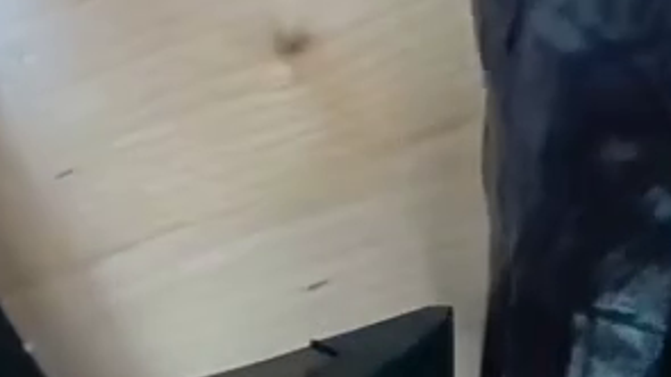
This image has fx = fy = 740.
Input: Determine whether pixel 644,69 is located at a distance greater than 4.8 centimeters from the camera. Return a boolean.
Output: True
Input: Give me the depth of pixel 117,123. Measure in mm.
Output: 121
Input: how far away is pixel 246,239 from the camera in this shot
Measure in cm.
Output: 12
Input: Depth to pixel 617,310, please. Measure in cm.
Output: 8
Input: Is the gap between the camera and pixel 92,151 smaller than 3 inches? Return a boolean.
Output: False
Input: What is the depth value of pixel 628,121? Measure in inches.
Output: 3
